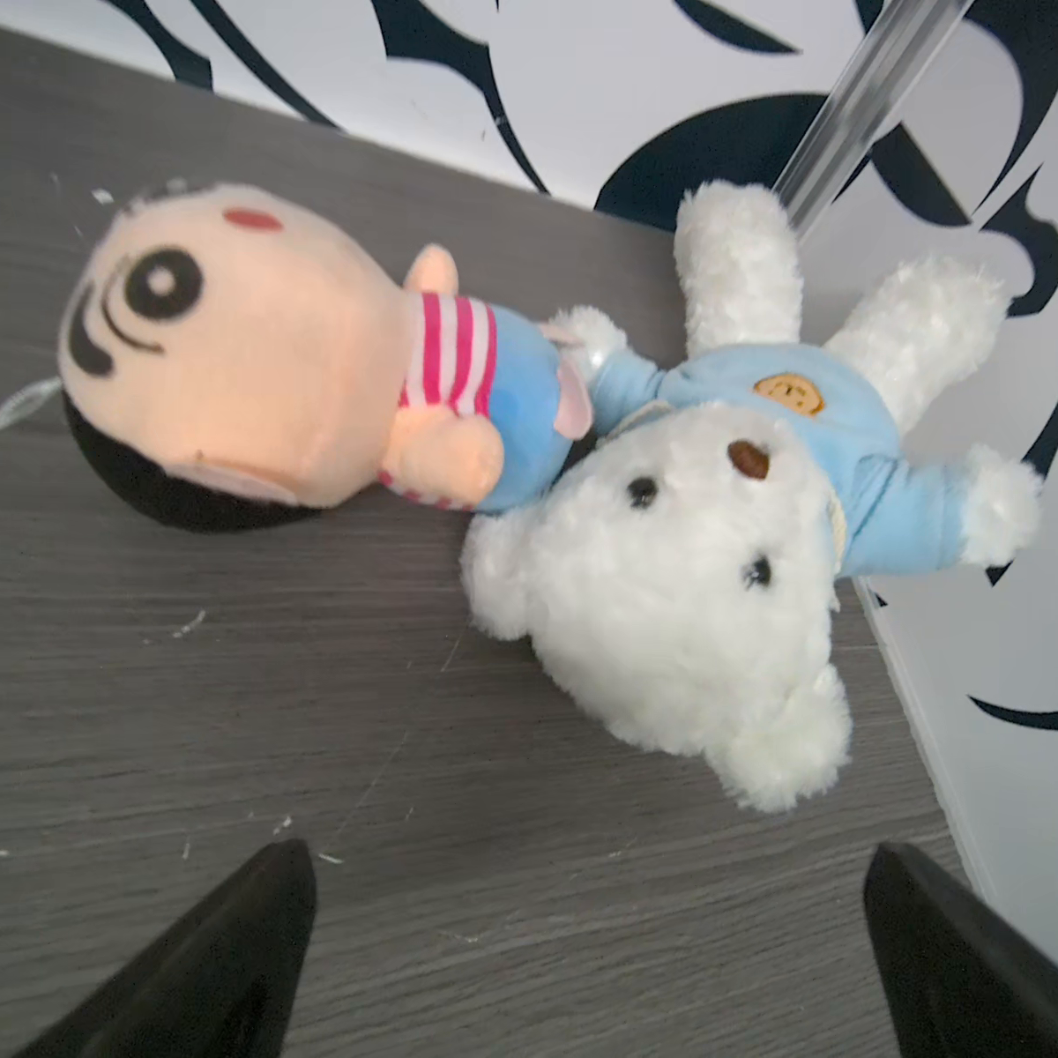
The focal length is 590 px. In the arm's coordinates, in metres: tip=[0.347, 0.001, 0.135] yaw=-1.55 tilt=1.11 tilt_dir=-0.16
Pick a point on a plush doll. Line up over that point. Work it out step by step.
Plush doll: at (263, 367)
Where the gripper would land: (470, 928)
Offset right in the image ≈ -0.087 m
Offset up in the image ≈ 0.111 m
Image right, in the arm's axes = (cos(yaw), sin(yaw)) = (cos(-1.55), sin(-1.55)) = (0.021, -1.000)
Image up, in the arm's axes = (-sin(yaw), cos(yaw)) = (1.000, 0.021)
Move = offset right × image right + offset up × image up = -0.087 × (0.021, -1.000) + 0.111 × (1.000, 0.021) = (0.109, 0.089) m
New position = tip + move = (0.347, 0.001) + (0.109, 0.089) = (0.456, 0.090) m
Length of the move = √(0.109² + 0.089²) = 0.141 m
Already lined up (within 0.02 m)? 0.141 ≥ 0.02, so no
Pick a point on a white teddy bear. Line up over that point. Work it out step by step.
White teddy bear: at (666, 586)
Where the gripper would land: (470, 928)
Offset right in the image ≈ 0.037 m
Offset up in the image ≈ 0.081 m
Image right, in the arm's axes = (cos(yaw), sin(yaw)) = (cos(-1.55), sin(-1.55)) = (0.021, -1.000)
Image up, in the arm's axes = (-sin(yaw), cos(yaw)) = (1.000, 0.021)
Move = offset right × image right + offset up × image up = 0.037 × (0.021, -1.000) + 0.081 × (1.000, 0.021) = (0.082, -0.035) m
New position = tip + move = (0.347, 0.001) + (0.082, -0.035) = (0.429, -0.034) m
Length of the move = √(0.082² + (-0.035)²) = 0.089 m
Already lined up (within 0.02 m)? 0.089 ≥ 0.02, so no
